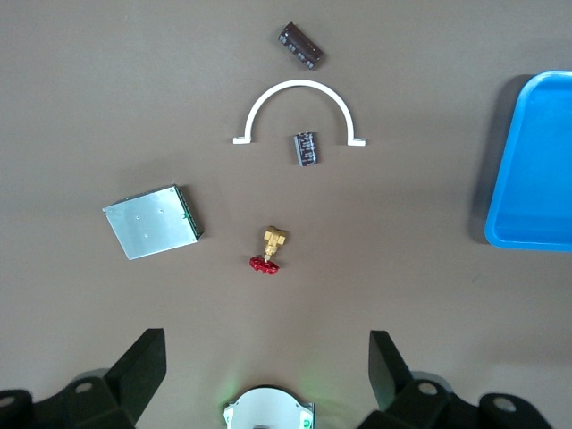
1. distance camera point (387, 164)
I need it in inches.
About 21.5 in
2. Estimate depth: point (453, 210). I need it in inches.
About 22.3 in
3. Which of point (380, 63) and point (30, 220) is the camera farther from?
Point (30, 220)
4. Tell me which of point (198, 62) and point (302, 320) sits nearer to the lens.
Point (198, 62)
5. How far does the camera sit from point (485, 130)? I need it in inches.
About 20.5 in
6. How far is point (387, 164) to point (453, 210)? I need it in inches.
About 5.4 in
